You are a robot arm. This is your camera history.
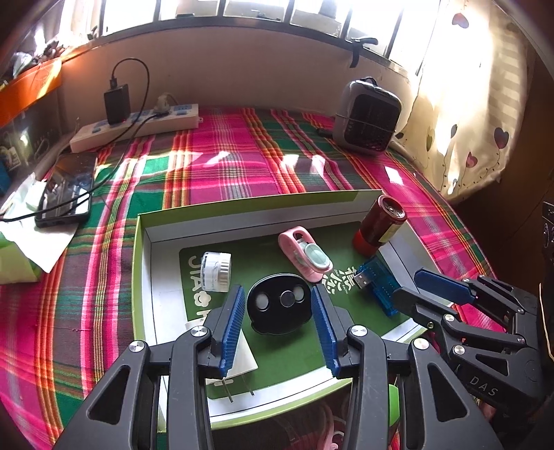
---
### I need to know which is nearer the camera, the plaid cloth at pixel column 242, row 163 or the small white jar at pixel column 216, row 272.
The small white jar

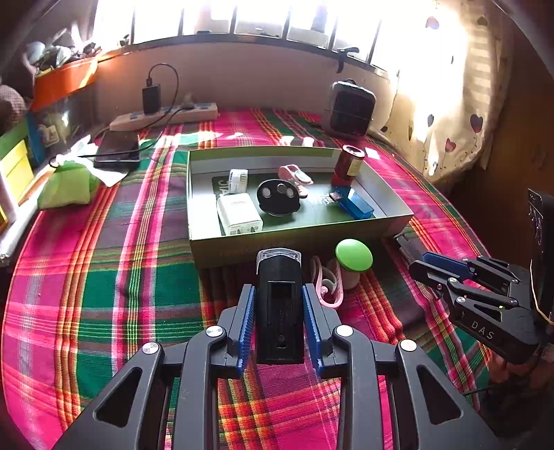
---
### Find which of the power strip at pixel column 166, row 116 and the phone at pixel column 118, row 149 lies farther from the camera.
The power strip

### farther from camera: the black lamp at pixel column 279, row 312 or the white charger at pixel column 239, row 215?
The white charger

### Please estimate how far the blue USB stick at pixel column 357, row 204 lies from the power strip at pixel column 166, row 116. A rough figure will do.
Approximately 16 in

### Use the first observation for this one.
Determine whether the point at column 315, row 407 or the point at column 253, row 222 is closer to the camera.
The point at column 315, row 407

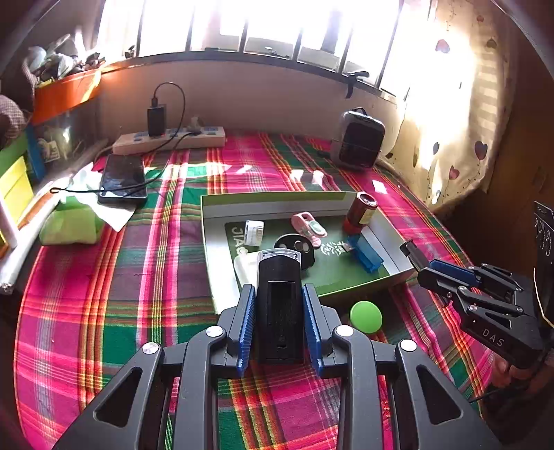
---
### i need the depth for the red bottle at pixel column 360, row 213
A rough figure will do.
Approximately 10 in

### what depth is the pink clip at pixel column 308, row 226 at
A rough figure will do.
Approximately 10 in

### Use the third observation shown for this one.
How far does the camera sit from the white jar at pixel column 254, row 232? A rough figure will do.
Approximately 9 in

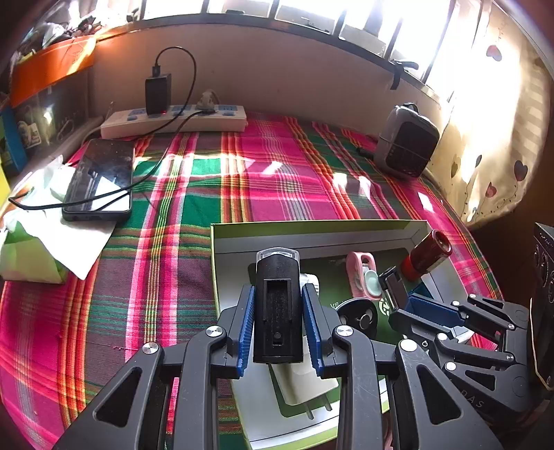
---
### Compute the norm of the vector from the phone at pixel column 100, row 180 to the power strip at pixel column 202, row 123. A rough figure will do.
Approximately 7 in

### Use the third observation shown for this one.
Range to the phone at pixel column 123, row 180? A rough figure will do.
Approximately 10 in

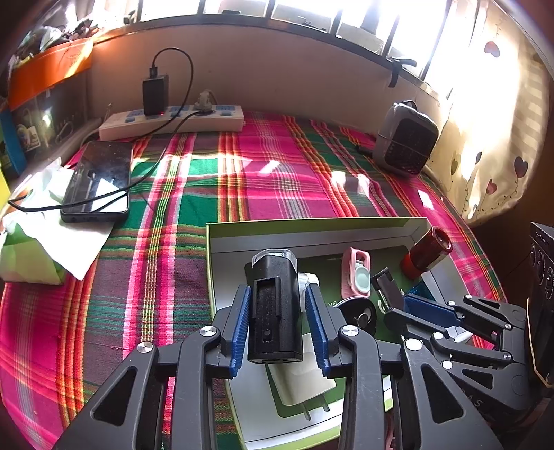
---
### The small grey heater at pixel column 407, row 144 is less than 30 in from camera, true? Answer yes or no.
Yes

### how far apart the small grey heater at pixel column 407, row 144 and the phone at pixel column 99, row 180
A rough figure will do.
Approximately 18 in

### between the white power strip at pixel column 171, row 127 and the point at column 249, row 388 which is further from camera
The white power strip at pixel column 171, row 127

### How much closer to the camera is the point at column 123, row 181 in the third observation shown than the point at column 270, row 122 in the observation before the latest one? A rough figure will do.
5 in

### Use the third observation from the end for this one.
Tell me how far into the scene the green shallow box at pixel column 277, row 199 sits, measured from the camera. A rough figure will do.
Approximately 11 in

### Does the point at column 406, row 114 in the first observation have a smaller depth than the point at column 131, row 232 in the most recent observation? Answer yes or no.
No

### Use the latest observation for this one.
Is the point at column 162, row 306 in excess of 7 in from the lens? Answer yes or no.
No

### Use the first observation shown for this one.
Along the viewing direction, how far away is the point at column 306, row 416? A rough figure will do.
Approximately 4 in

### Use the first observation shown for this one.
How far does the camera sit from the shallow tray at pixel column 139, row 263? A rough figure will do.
Approximately 5 in

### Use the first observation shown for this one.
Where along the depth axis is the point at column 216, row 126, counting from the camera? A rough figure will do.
Approximately 13 in

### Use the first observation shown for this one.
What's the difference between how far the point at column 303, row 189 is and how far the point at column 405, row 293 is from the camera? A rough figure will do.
Approximately 5 in

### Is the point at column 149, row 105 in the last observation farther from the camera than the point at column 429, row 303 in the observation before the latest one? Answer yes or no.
Yes

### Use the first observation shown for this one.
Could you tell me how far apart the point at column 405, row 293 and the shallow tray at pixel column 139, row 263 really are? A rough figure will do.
Approximately 7 in

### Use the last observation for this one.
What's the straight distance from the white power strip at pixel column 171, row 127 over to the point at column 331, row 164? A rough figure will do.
Approximately 10 in

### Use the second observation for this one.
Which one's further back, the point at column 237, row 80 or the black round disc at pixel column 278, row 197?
The point at column 237, row 80

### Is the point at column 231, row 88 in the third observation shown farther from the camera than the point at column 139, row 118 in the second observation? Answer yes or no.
Yes

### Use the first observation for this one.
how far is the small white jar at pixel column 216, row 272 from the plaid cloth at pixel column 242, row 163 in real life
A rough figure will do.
Approximately 7 in

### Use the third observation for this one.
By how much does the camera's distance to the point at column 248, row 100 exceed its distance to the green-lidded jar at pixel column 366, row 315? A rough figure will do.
Approximately 12 in

